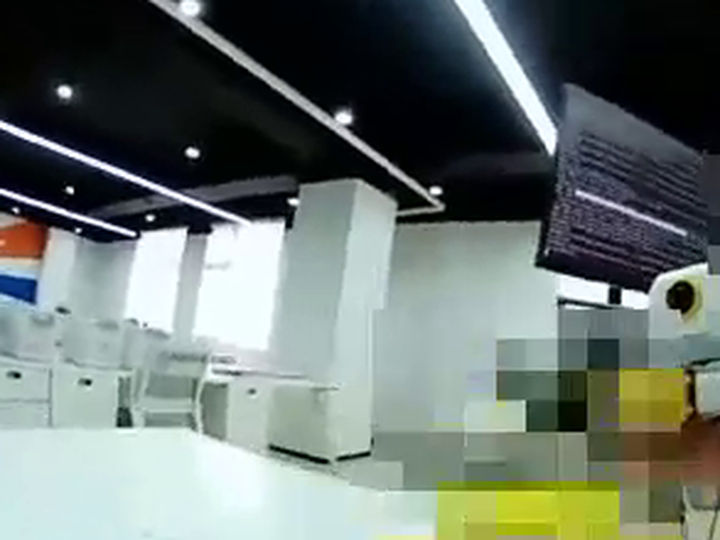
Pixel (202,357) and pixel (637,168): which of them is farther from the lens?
pixel (202,357)
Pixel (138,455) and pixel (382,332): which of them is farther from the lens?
pixel (382,332)
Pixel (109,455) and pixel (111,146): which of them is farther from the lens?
pixel (111,146)
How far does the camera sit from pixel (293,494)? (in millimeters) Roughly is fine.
842
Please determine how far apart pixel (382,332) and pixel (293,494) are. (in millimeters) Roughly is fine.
4573
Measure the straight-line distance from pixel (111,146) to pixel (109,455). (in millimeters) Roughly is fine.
4897
